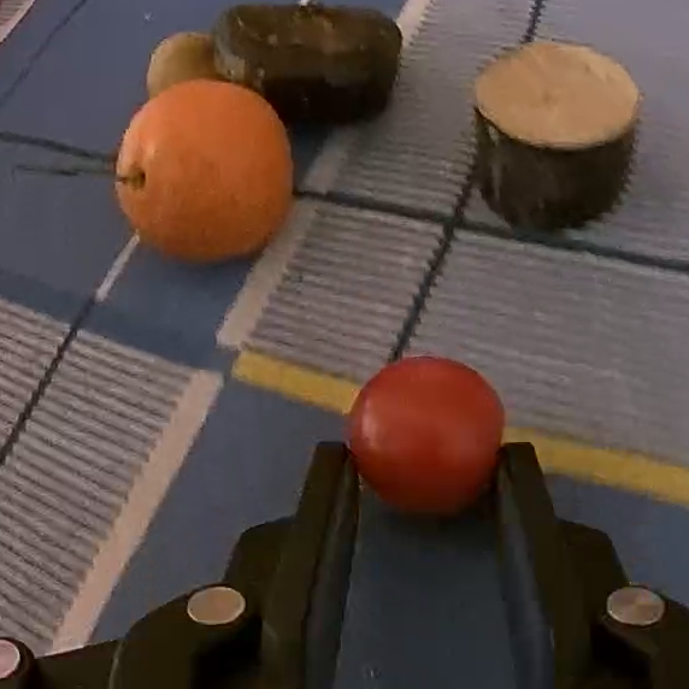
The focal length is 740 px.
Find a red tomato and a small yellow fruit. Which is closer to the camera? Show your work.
Red tomato: at (428, 423), depth ≈ 10.8 cm
Small yellow fruit: at (181, 58), depth ≈ 18.1 cm
Depths: 10.8 < 18.1
Answer: red tomato
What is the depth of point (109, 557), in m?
0.127
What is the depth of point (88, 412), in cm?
14.8
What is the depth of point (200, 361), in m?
0.152
